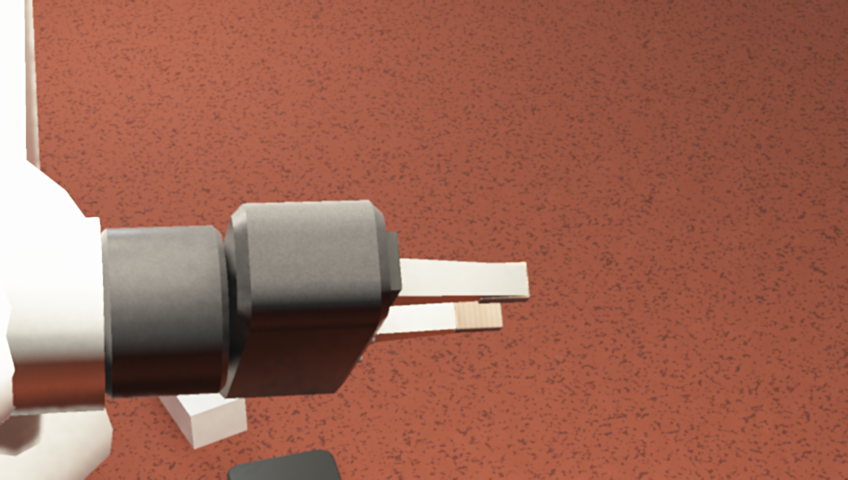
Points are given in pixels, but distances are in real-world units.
[request] The spot at pixel (x=105, y=422) to the spot at pixel (x=15, y=19), how far?
[reply] 15.2 inches.
[request] whats closer to the camera the spot at pixel (x=14, y=384) or the spot at pixel (x=225, y=408)
[reply] The spot at pixel (x=14, y=384).
[request] What's the depth of the spot at pixel (x=105, y=422) in this frame?
[reply] 41.0 inches.
[request] From the camera's viewpoint, is the spot at pixel (x=108, y=470) closer in than the spot at pixel (x=203, y=241)?
[reply] No.
